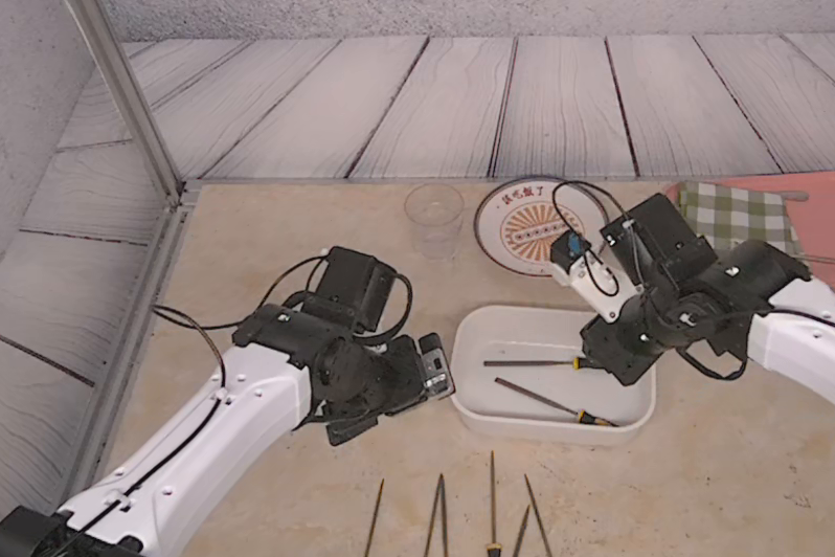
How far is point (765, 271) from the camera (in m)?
0.588
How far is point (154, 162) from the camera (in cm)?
121.3
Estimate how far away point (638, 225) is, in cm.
64.7
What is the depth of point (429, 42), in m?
1.090
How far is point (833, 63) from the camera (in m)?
1.119
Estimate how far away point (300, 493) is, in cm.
91.7
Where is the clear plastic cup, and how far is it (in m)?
(433, 213), 1.149 m
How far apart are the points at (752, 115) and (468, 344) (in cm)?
56.2
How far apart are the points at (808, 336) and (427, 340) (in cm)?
38.4
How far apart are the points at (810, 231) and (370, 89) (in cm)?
67.7
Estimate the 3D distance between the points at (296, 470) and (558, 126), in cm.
60.9
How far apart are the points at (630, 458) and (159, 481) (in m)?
0.599
